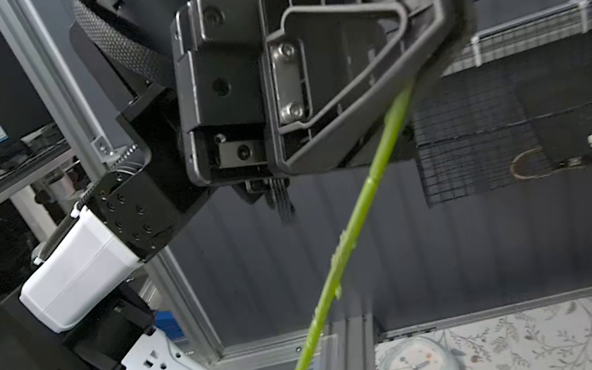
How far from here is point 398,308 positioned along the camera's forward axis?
766 millimetres

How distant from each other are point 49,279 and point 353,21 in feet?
1.162

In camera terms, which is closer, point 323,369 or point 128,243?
point 128,243

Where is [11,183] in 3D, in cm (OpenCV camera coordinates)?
(-46.0, -0.3, 78.6)

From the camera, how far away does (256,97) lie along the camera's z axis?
178mm

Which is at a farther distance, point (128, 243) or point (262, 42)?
point (128, 243)

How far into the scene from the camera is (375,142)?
0.534 feet

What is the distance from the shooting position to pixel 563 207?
2.101 ft

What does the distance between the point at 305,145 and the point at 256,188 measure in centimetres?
5.3

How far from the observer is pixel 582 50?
522mm

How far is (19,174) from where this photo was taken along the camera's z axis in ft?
2.612

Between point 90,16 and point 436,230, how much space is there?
0.570 m

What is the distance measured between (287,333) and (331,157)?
704 millimetres

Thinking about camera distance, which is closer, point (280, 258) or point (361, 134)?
point (361, 134)

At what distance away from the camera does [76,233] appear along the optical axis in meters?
0.353

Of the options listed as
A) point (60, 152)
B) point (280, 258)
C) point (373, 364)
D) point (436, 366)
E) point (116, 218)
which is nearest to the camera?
point (116, 218)

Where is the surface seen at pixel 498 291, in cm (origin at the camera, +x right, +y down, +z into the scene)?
(33.1, 16.3, 72.3)

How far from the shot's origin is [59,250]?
38.0 cm

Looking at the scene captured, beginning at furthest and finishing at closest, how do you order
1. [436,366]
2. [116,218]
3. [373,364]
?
[373,364]
[436,366]
[116,218]

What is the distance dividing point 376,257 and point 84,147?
0.453 metres

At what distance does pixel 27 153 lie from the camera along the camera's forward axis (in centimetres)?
77.0

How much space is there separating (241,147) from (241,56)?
0.107 ft

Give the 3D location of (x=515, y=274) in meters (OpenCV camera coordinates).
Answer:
(0.351, 0.133, 0.704)
